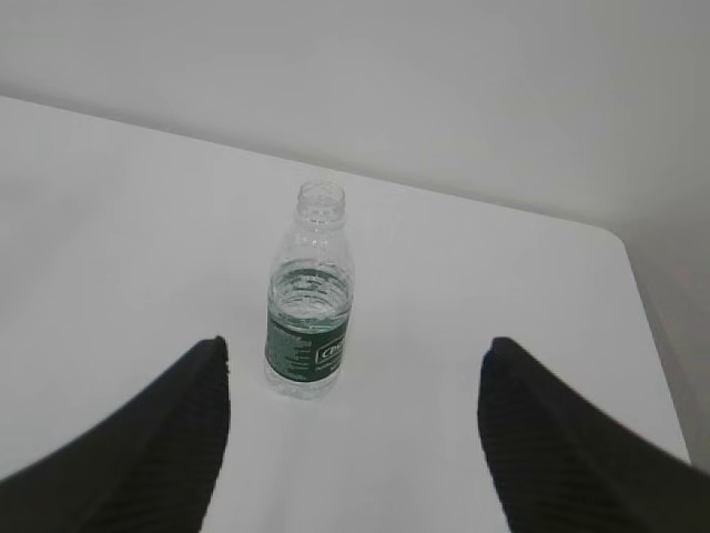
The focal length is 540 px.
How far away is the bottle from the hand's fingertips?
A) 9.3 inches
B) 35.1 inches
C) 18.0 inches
A
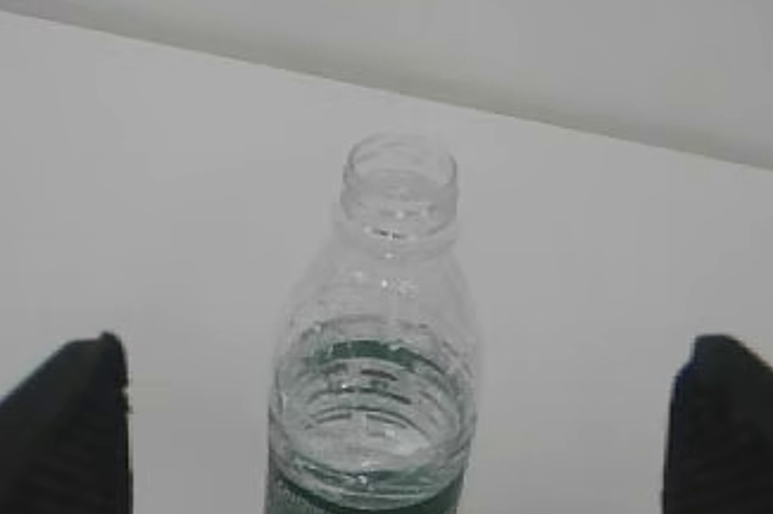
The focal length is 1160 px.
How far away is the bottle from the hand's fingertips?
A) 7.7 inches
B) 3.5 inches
A
